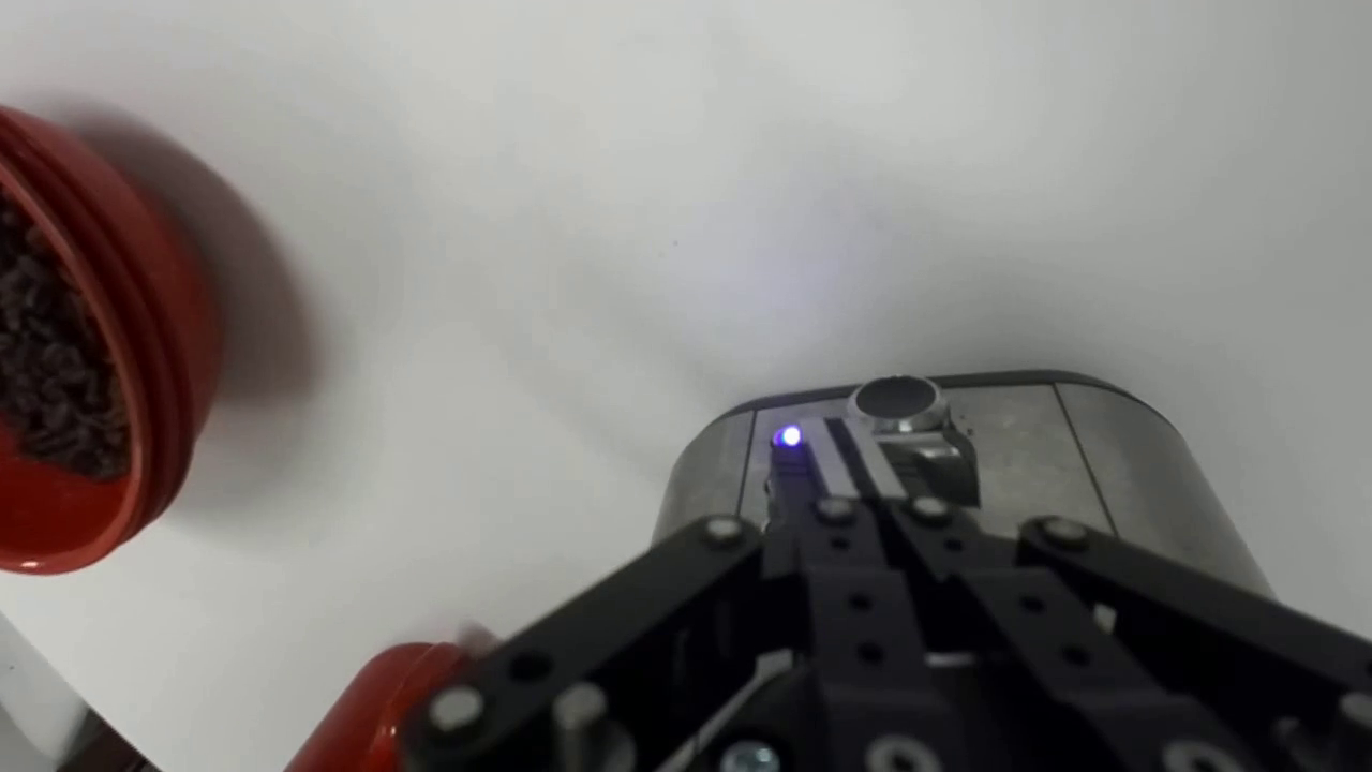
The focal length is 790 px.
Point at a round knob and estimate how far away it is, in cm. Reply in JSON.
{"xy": [897, 403], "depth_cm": 18.6}
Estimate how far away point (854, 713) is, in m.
0.077
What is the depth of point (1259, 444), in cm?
22.1
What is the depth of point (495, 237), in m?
0.248
